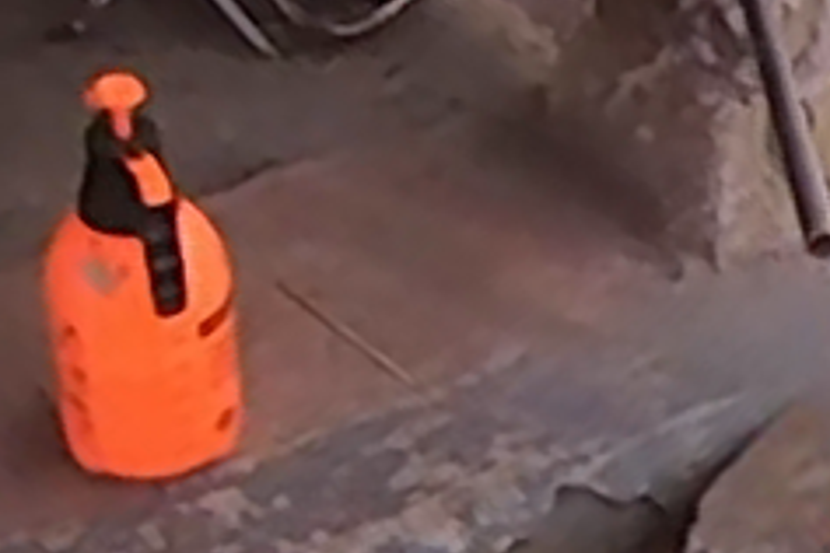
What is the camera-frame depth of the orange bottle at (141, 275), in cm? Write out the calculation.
Edges: (115, 69), (157, 479)
Physical size across the line of sight ≈ 29.0 cm
Size in the image = √((157 - 115)² + (479 - 69)²) = 412 px
Focal length ≈ 2090 px
Distance from the camera = focal length × physical size / size in the image = 2090 × 29.0 / 412 = 147.1 cm
